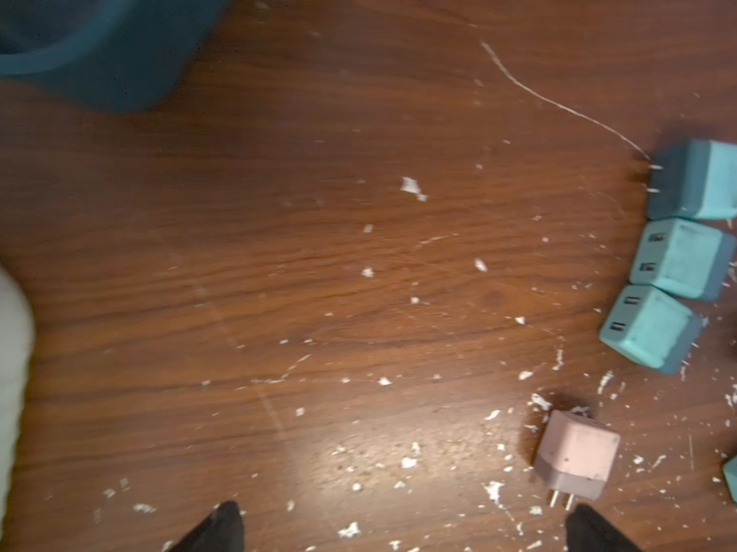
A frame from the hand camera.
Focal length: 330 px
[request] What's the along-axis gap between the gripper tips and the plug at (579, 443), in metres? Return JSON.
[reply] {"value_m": 0.096}
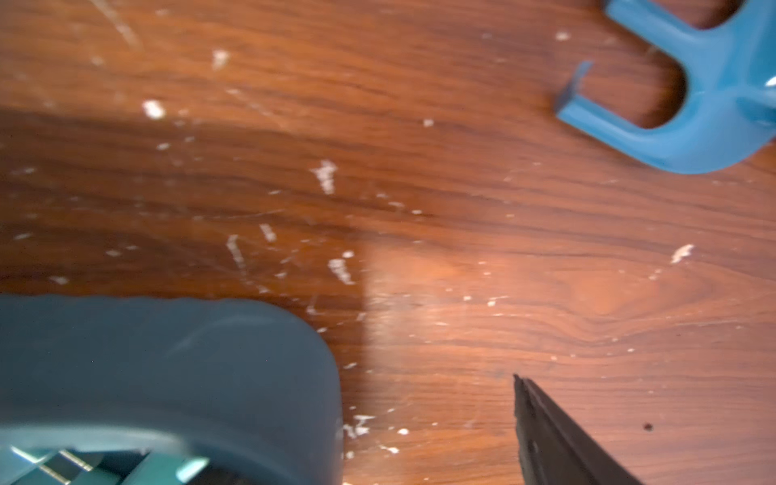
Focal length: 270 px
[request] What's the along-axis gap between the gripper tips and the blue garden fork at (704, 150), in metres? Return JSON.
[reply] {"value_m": 0.048}
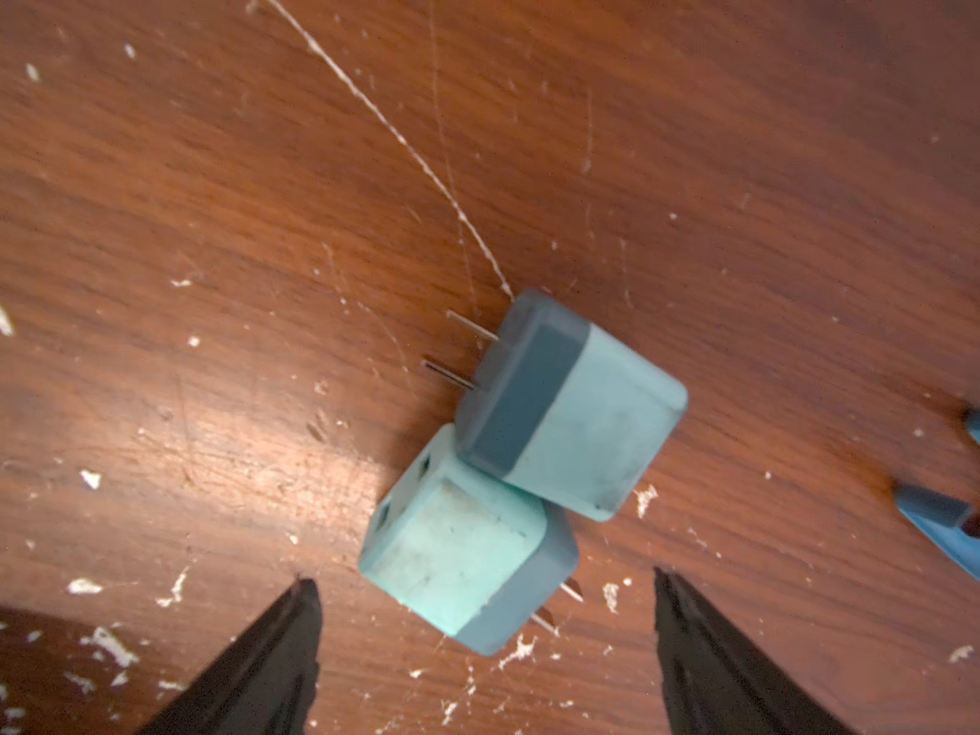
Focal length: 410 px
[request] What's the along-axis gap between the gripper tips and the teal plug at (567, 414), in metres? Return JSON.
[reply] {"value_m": 0.020}
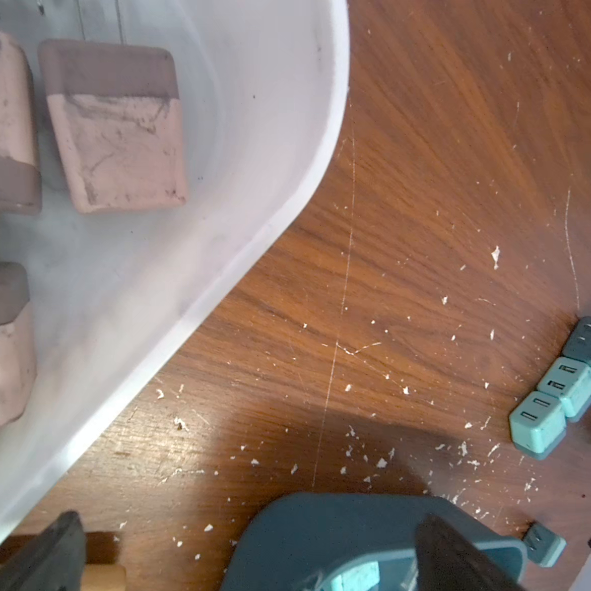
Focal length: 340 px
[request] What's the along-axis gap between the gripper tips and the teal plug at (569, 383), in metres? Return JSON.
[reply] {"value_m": 0.188}
